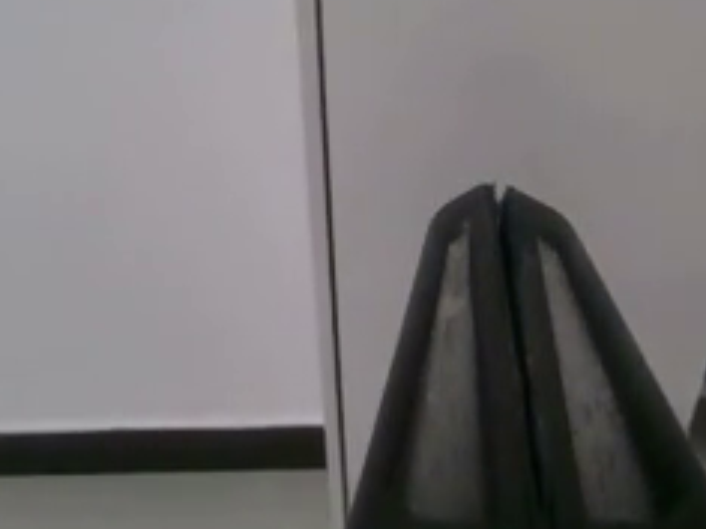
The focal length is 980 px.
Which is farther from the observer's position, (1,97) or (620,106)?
(1,97)

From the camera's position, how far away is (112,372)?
996mm

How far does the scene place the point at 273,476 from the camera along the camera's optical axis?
42.52 inches

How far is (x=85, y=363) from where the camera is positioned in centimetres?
98.6

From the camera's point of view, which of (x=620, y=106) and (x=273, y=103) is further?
(x=273, y=103)

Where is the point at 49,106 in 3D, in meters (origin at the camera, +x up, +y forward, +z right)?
(0.125, 0.788, -0.237)

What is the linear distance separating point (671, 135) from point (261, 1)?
35.7cm

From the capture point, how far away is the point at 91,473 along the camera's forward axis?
1082mm

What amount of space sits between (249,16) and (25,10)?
16.3 cm

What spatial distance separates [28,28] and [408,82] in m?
0.407

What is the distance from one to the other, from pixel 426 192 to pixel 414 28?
0.092 metres

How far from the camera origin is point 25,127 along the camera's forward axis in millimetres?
802

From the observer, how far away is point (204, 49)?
753 millimetres

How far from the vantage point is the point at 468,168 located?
0.487 metres

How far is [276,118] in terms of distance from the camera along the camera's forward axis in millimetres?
791

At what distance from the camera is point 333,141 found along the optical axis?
47.1 centimetres

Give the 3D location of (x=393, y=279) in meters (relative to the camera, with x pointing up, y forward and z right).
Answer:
(-0.008, 0.534, 0.023)

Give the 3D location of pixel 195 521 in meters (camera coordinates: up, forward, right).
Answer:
(-0.270, 1.044, -0.164)

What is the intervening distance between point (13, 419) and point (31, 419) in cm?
1.8

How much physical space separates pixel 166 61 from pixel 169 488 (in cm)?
50.8

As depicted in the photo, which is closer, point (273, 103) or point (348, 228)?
point (348, 228)
